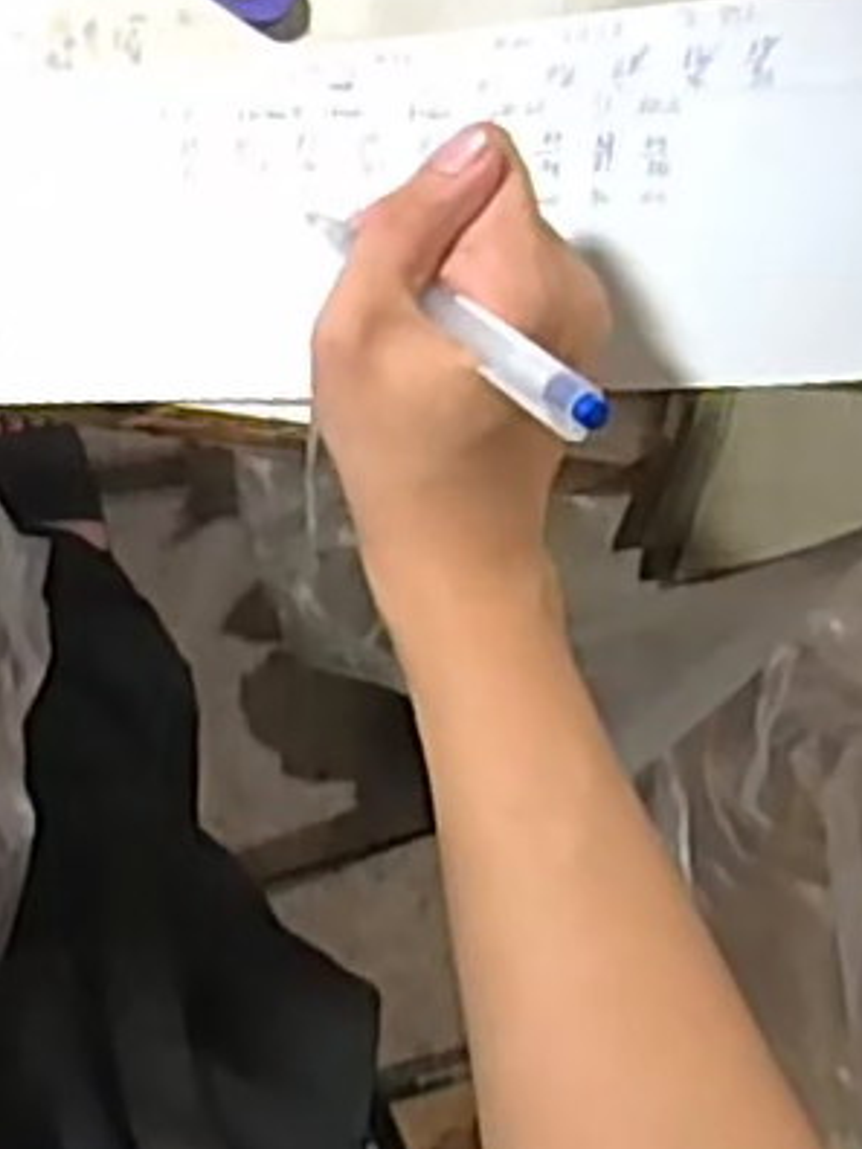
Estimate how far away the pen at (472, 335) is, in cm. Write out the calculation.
Edges: (312, 219), (605, 427)
Real size across the view ≈ 9.5 cm
Apparent size = √((605 − 312)² + (427 − 219)²) = 359 px
Focal length ≈ 1690 px
Depth = focal length × real size ÷ apparent size = 1690 × 9.5 ÷ 359 = 44.7 cm
